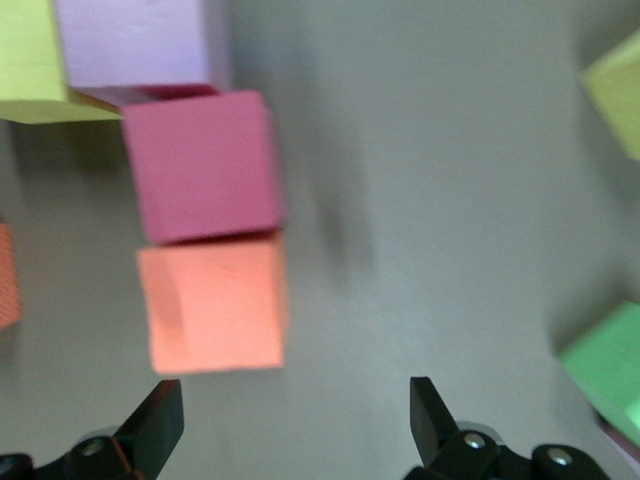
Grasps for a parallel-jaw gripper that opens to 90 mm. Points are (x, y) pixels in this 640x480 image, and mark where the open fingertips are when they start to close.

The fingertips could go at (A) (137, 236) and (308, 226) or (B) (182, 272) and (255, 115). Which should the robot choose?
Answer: A

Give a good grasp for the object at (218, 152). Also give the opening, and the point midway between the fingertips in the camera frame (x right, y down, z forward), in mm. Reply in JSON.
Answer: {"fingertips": [[142, 234], [303, 227]], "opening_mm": 84, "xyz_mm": [-52, -5, 202]}

